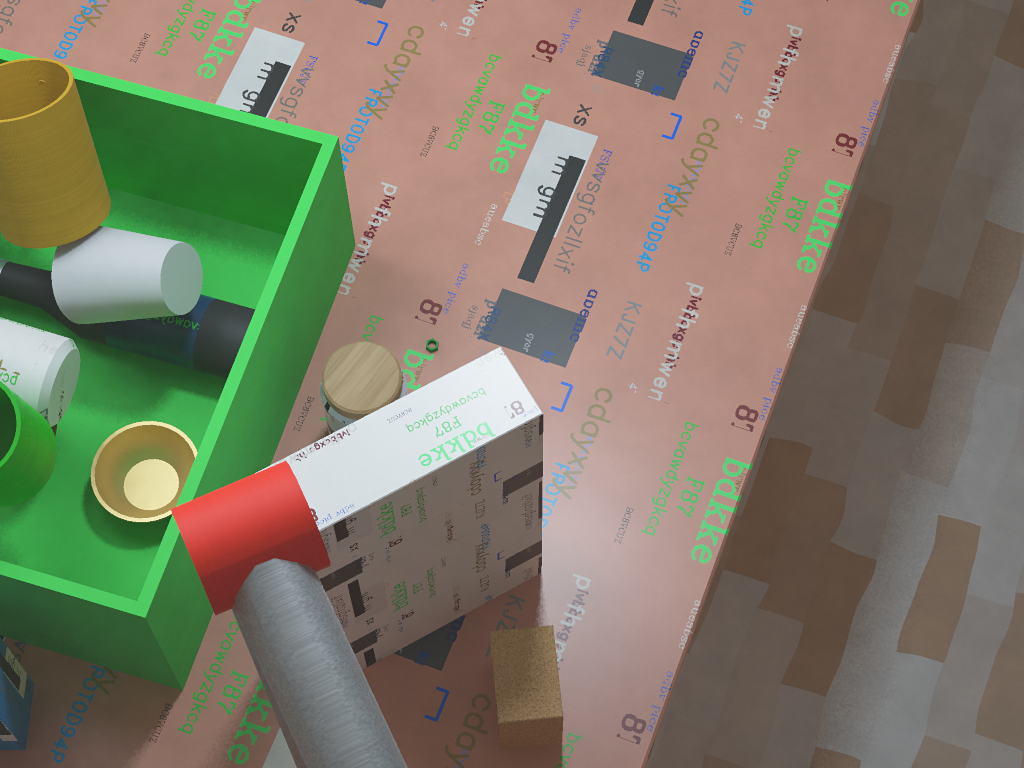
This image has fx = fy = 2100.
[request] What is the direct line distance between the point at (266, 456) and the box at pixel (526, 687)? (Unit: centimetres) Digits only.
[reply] 29
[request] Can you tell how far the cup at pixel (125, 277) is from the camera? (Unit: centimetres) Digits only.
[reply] 157
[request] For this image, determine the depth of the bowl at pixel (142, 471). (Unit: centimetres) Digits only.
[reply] 165
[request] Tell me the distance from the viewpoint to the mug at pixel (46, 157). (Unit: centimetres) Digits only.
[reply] 153
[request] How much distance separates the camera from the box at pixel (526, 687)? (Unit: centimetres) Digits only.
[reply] 151
